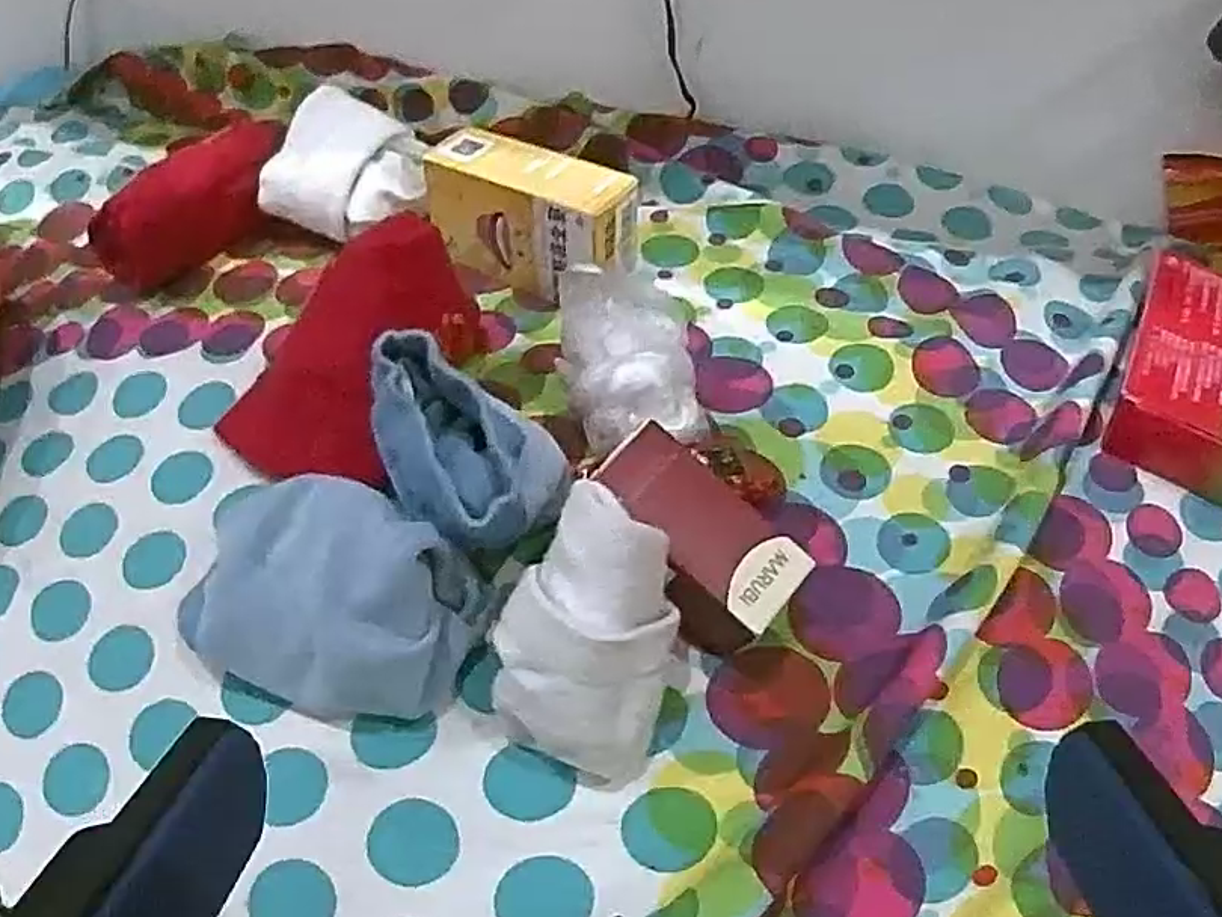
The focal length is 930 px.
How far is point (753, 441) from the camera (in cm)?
31.6
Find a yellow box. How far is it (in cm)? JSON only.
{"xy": [531, 220], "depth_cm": 33.7}
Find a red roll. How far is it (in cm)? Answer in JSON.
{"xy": [175, 204], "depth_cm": 34.9}
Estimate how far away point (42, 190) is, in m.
0.412
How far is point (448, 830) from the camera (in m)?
0.224
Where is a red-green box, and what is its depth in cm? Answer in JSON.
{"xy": [1209, 376], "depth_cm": 30.1}
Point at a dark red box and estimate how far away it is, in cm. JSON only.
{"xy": [711, 534], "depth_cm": 24.5}
